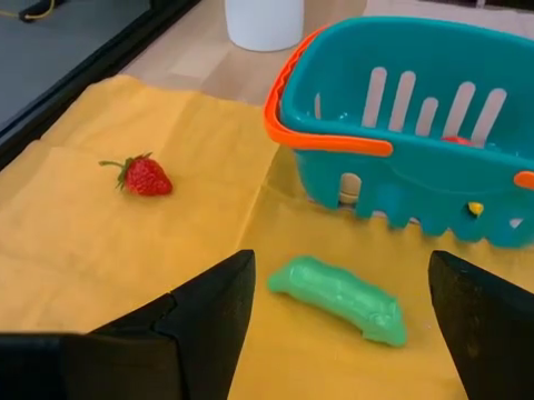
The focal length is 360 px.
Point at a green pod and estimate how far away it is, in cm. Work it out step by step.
Position in the image: (338, 299)
Edges: (281, 267), (405, 328)
Size in the image = sqrt((405 - 281)^2 + (328 - 267)^2) = 138 px
Physical size ≈ 8.2 cm
Distance = focal length * physical size / size in the image = 360 * 8.2 / 138 = 21.4 cm
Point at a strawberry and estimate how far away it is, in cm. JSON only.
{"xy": [145, 176], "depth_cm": 27.2}
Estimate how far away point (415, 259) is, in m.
0.26
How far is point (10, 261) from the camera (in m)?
0.24
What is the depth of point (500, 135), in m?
0.33
